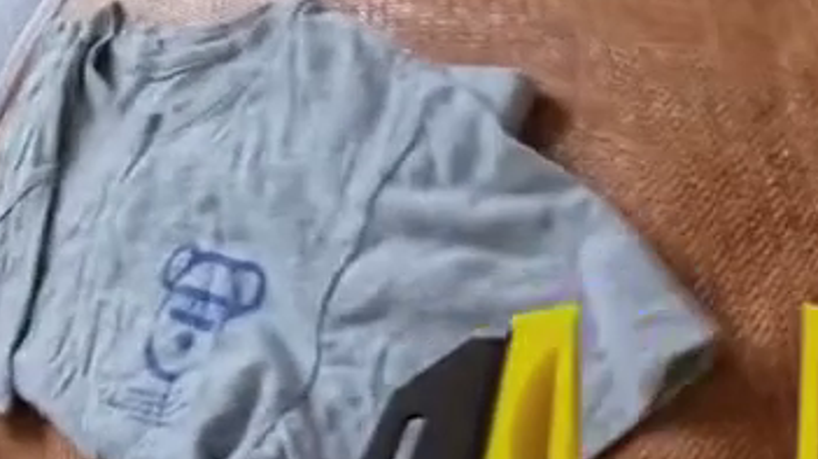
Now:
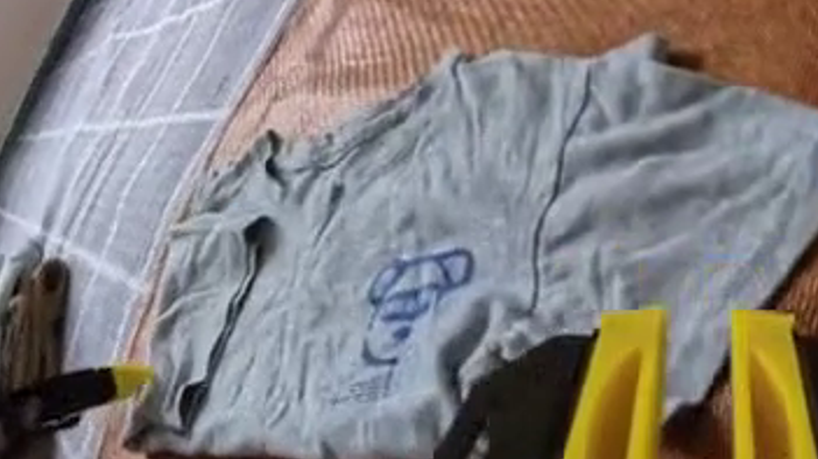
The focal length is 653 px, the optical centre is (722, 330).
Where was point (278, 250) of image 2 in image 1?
[89, 162]
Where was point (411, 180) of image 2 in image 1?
[223, 146]
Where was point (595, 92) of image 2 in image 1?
[430, 128]
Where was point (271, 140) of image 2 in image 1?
[115, 14]
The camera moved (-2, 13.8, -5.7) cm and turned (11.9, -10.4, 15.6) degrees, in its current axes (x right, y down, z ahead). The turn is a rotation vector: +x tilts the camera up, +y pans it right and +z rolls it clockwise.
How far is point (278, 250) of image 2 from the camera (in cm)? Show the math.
Match in image 1: (89, 162)
Lens distortion: too large to triangulate
Depth by eye ≈ 45.4 cm
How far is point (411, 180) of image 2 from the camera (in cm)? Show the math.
Match in image 1: (223, 146)
Lens distortion: too large to triangulate
Depth by eye ≈ 40.9 cm
